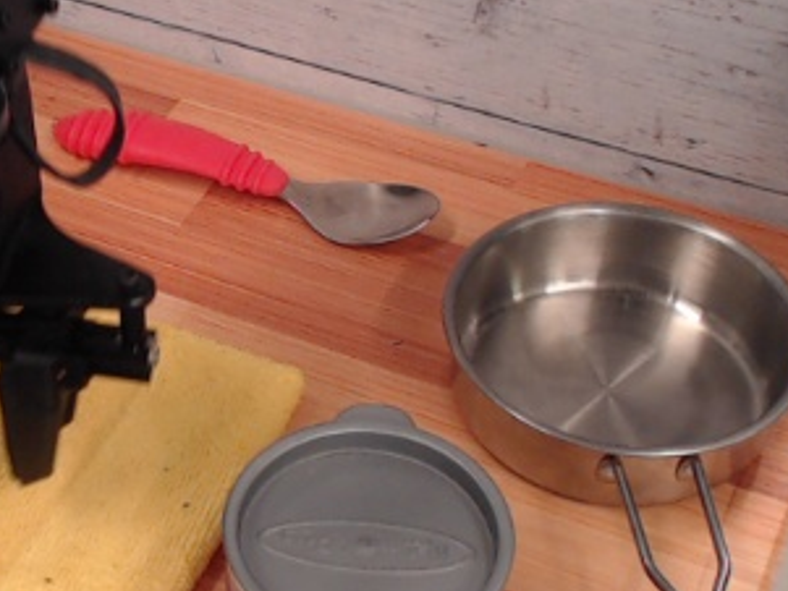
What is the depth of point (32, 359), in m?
0.384
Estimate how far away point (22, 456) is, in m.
0.411
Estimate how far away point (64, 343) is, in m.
0.389
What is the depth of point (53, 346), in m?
0.385
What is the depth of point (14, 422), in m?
0.401
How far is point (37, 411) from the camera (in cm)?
39.6
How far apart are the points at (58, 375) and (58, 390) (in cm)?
0.5
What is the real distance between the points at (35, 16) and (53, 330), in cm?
7.6
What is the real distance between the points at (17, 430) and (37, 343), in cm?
2.9
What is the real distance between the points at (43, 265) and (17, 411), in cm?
3.9
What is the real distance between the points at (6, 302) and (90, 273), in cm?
2.1
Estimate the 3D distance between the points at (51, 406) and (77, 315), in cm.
2.4
